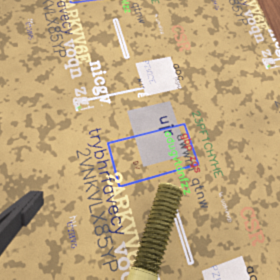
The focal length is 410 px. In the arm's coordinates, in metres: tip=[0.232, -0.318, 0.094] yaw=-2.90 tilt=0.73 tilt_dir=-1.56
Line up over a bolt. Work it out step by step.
Bolt: at (156, 233)
Going straight down, the gripper lands at: (151, 252)
Error right in the image: about 0.002 m
Error up in the image: about 0.011 m
Image right, in the arm's axes = (cos(yaw), sin(yaw)) = (cos(-2.90), sin(-2.90)) = (-0.971, -0.239)
Image up, in the arm's axes = (-sin(yaw), cos(yaw)) = (0.239, -0.971)
Move = error right * image right + error up * image up = 0.002 * (-0.971, -0.239) + 0.011 * (0.239, -0.971) = (0.001, -0.011) m
New position = tip + move = (0.232, -0.318) + (0.001, -0.011) = (0.233, -0.329) m
Length of the move = sqrt(0.001^2 + (-0.011)^2) = 0.011 m
Already lined up (within 0.02 m)? 0.011 < 0.02, so yes
